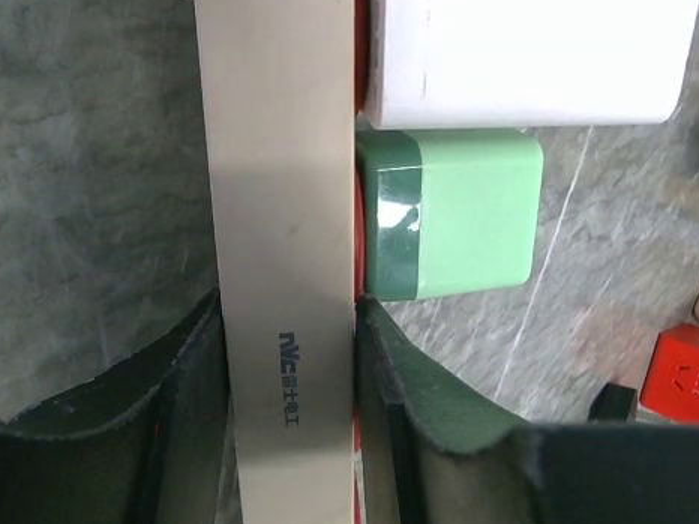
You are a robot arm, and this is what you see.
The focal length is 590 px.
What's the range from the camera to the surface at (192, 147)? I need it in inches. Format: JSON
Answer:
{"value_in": 5.8}
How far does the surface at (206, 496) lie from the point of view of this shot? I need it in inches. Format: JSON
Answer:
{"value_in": 4.4}
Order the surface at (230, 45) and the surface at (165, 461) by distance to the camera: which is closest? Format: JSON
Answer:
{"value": "surface at (165, 461)"}
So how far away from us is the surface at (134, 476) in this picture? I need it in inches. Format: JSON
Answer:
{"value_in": 2.6}
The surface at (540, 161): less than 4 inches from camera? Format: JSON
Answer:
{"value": false}
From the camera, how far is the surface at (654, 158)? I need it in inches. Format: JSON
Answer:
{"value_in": 13.5}
